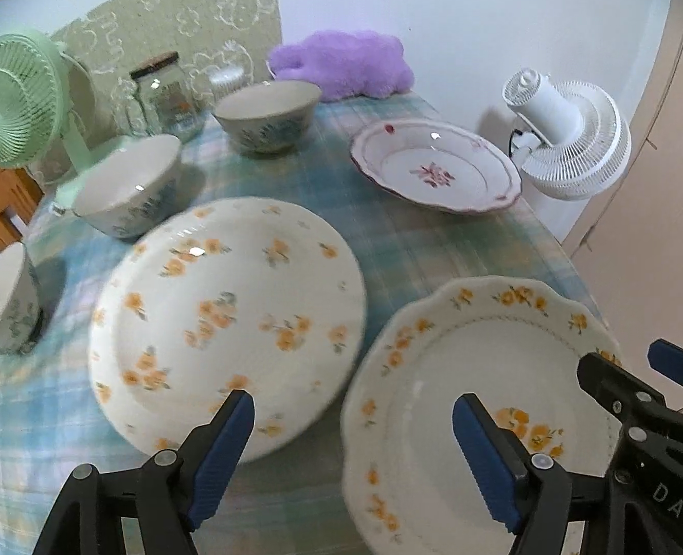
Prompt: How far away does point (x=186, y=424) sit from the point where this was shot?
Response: 15.1cm

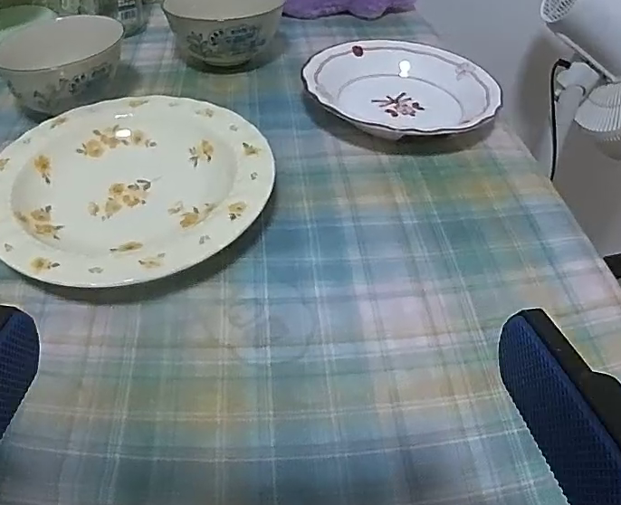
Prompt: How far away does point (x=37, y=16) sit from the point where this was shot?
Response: 61.3cm

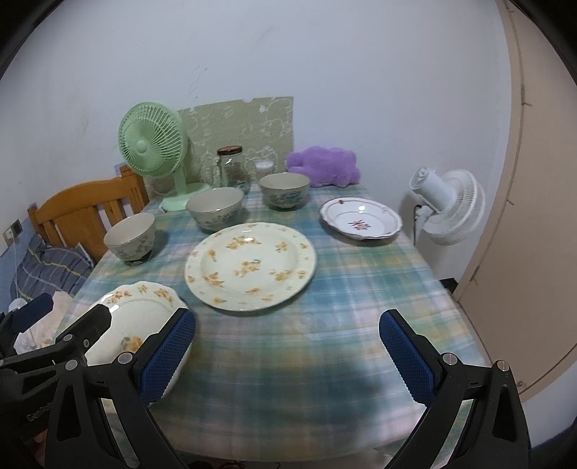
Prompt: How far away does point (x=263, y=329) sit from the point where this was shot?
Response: 27.5cm

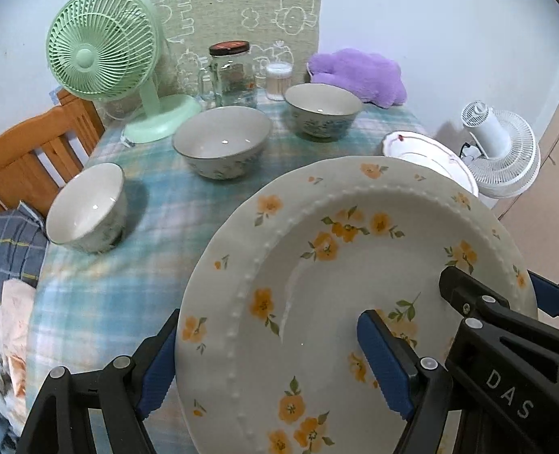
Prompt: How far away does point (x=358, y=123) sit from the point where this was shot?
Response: 43.2cm

